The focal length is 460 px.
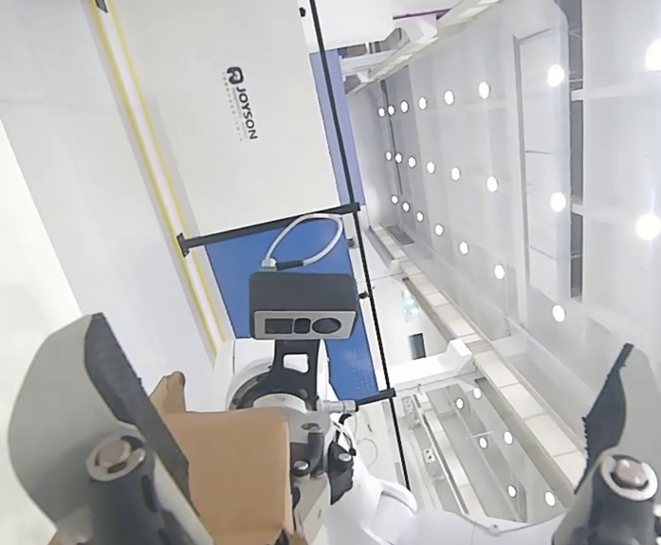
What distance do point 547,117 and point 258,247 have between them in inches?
170.26

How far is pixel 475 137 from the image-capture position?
6994mm

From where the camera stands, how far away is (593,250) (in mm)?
5156

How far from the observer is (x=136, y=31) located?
2810 mm

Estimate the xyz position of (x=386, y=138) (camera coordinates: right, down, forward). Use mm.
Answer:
(1015, -2396, 8419)

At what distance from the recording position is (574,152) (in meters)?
5.258

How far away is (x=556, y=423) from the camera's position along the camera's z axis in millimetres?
5783

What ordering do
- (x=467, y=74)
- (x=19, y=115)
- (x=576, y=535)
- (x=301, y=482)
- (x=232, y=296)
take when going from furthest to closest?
(x=467, y=74) > (x=232, y=296) > (x=19, y=115) > (x=301, y=482) > (x=576, y=535)

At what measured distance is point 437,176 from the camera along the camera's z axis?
26.685 feet

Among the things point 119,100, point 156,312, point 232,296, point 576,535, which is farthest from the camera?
point 232,296

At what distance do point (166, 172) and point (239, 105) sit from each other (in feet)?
2.054

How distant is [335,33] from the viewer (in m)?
5.975

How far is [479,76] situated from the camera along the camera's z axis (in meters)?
6.642

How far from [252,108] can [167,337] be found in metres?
1.458

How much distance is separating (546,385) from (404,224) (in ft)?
13.433

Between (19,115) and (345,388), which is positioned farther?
(345,388)

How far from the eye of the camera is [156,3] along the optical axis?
9.070 feet

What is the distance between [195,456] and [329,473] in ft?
0.306

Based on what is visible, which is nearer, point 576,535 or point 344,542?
point 576,535

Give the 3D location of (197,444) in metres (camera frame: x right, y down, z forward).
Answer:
(-0.062, 0.079, 0.210)

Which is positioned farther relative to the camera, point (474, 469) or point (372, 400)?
point (474, 469)

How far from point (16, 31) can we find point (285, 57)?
141.7 cm

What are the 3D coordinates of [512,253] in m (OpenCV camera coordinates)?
(2.710, -0.297, 6.604)
